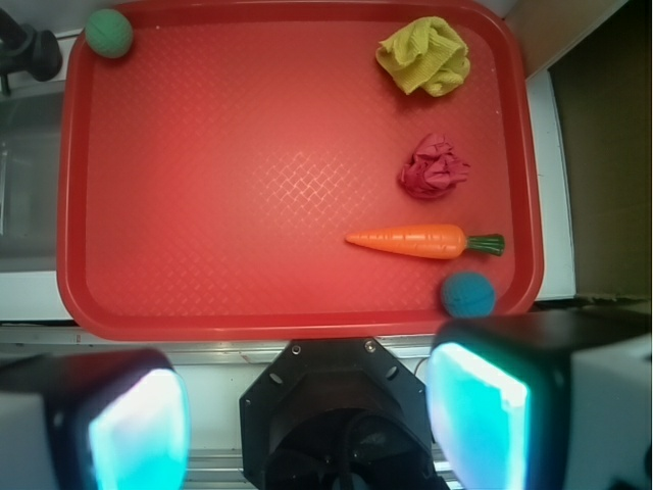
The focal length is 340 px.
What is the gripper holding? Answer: Nothing
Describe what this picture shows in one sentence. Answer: A red tray seen from above holds a green ball, a teal-blue ball, an orange carrot, a crumpled yellow-green item and a crumpled pink wad, with parts of a gripper at the bottom edge.
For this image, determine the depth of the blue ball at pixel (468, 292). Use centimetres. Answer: 24.9
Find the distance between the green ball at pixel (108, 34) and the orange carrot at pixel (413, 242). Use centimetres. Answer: 31.6
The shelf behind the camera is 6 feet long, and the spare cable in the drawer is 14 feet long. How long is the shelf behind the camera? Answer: 6 feet
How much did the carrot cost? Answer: The photo can't tell us its price.
